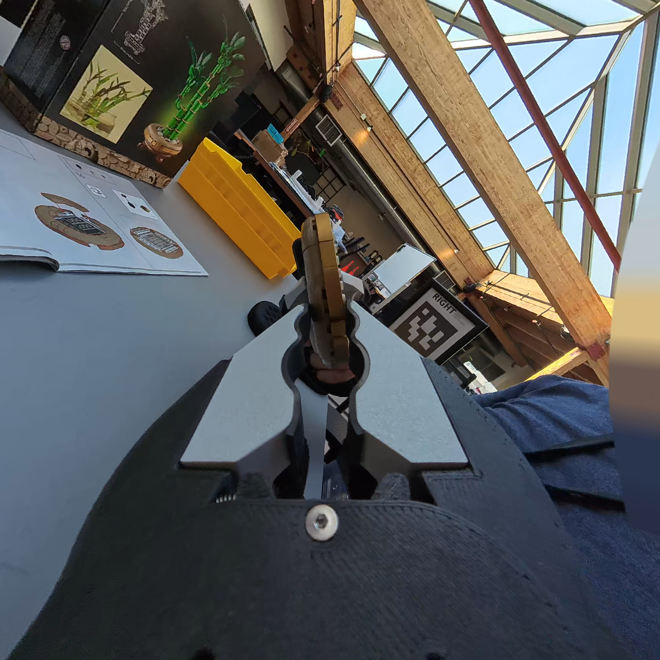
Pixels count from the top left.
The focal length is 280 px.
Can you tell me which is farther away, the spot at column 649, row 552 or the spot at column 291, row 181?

The spot at column 291, row 181

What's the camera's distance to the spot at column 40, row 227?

8.8 in

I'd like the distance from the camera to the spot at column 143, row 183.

17.0 in

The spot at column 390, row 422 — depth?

2.9 in

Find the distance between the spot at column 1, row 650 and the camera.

3.9 in

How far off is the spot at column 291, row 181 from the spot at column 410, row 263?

74.7 in

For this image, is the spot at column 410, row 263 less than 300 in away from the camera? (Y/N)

Y

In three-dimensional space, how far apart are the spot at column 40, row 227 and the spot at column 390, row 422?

12.2 in

